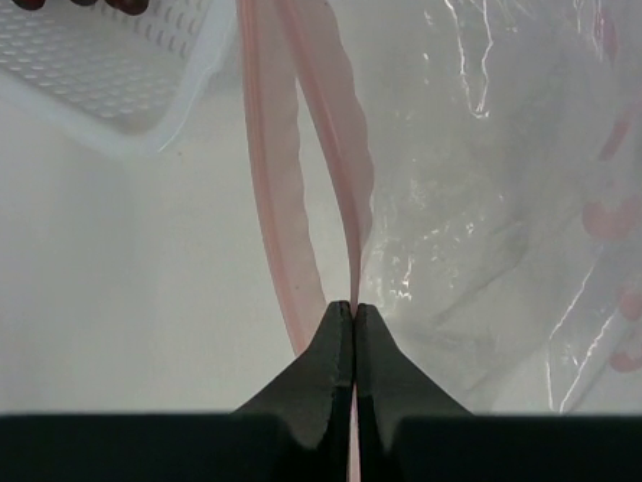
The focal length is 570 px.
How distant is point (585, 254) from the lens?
306 millimetres

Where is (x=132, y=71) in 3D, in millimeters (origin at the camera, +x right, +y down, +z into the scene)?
(-121, -109, 370)

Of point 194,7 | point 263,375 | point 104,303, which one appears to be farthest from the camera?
point 104,303

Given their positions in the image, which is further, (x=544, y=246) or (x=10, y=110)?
(x=10, y=110)

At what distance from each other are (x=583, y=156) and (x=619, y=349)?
0.371ft

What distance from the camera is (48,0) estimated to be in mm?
392

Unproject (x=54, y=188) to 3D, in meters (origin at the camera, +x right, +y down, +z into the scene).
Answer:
(-0.198, -0.039, 0.434)

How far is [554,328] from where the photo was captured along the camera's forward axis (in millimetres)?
318

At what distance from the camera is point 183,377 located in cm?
42.3

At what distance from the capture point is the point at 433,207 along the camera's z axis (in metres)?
0.325

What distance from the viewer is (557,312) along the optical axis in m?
0.317

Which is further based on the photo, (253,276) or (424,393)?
(253,276)

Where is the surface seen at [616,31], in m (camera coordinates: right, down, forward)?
(0.156, -0.111, 0.287)

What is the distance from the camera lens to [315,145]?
0.368 m

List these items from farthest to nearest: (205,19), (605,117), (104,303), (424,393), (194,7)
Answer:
1. (104,303)
2. (194,7)
3. (605,117)
4. (205,19)
5. (424,393)

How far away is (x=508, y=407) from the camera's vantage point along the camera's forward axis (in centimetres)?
33.6

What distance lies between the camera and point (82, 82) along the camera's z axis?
33.2 centimetres

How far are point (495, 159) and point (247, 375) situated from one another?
8.90 inches

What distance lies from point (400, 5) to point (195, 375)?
0.288 meters

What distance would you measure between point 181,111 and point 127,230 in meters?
0.166

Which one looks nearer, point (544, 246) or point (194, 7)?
point (544, 246)

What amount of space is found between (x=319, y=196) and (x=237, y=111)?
0.078m

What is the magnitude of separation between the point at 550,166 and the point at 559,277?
6.4 centimetres
